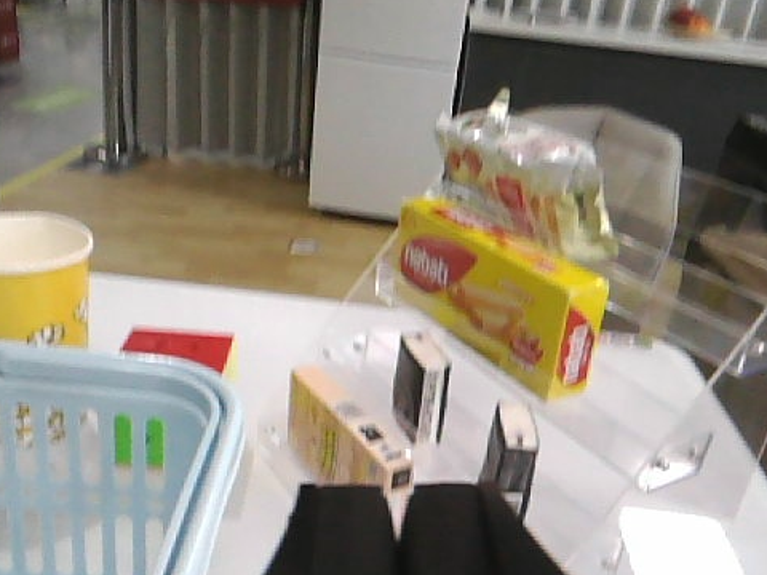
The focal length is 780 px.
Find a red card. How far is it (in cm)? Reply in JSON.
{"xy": [213, 348], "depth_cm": 66.3}
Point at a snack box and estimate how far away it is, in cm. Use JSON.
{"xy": [518, 301], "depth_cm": 53.5}
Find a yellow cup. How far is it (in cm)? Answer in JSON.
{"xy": [13, 269], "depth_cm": 56.9}
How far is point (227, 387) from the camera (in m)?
0.44
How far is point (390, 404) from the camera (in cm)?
64.2
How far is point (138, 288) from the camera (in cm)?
95.2
